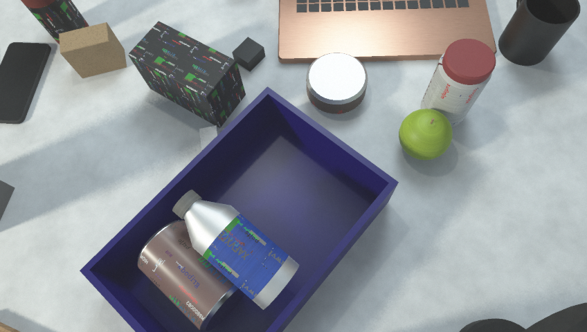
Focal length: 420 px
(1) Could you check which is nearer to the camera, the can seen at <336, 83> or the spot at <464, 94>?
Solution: The spot at <464, 94>
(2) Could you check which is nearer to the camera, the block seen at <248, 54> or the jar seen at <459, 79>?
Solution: The jar
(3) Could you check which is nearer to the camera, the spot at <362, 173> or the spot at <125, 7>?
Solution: The spot at <362, 173>
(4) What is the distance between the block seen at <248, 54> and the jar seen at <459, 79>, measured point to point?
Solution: 296mm
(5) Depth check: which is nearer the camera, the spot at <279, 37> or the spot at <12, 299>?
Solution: The spot at <12, 299>
